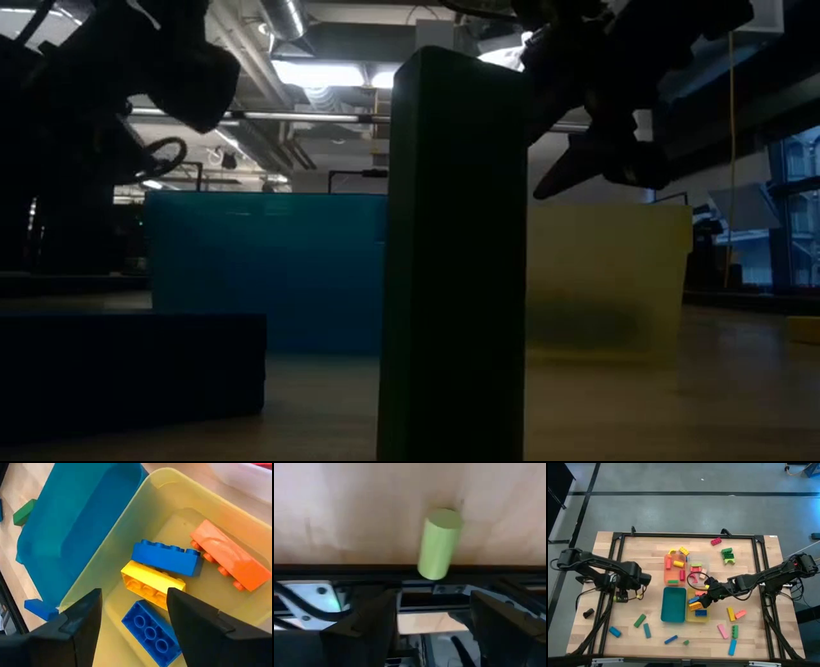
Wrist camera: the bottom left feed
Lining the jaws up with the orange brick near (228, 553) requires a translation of 2.9 inches to the right and 0.6 inches up.
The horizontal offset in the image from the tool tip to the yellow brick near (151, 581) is 0.8 inches to the right.
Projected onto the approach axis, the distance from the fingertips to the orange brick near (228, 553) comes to 1.6 inches.
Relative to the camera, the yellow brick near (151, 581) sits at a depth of 7.0 inches.
